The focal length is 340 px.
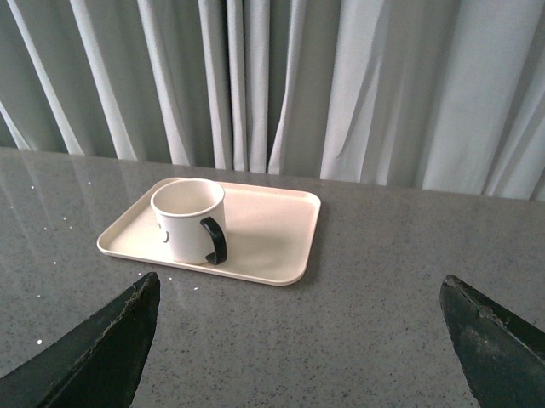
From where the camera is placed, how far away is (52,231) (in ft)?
1.736

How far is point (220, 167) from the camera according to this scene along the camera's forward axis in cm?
71.4

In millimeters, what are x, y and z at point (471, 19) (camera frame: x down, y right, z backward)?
(-264, 278, -470)

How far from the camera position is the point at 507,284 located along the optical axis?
0.425m

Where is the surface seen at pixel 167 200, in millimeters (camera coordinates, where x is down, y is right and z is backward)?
(-11, -145, -467)

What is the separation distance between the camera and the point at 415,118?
1.915 ft

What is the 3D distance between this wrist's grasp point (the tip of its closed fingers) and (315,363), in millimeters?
274

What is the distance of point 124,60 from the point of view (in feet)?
2.156

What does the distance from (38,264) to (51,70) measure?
43.6cm

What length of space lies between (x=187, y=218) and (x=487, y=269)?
397 mm

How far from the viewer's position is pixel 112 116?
700 mm

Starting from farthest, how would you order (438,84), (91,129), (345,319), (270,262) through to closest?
(91,129) > (438,84) > (270,262) > (345,319)

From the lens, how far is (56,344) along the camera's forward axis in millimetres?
69

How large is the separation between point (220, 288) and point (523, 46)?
51.5 centimetres

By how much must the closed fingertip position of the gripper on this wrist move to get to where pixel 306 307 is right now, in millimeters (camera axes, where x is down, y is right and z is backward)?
(94, 31, -298)

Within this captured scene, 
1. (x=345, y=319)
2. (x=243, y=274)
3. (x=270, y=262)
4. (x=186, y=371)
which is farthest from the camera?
(x=270, y=262)

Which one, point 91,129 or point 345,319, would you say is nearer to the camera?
point 345,319

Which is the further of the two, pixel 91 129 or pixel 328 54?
pixel 91 129

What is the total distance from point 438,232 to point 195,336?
0.388m

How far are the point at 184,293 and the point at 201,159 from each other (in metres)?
0.389

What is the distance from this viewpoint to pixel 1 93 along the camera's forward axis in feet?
2.382

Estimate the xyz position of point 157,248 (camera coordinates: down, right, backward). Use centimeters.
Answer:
(5.9, -16.6, -49.0)

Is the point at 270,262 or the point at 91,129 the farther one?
the point at 91,129

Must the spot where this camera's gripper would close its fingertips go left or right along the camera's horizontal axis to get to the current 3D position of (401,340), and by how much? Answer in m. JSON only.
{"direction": "right", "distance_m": 0.129}

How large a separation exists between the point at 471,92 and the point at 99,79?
2.173 ft

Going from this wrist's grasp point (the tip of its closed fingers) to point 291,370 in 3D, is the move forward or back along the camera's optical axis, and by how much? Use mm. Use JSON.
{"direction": "forward", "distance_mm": 231}

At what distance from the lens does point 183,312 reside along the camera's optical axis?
0.394m
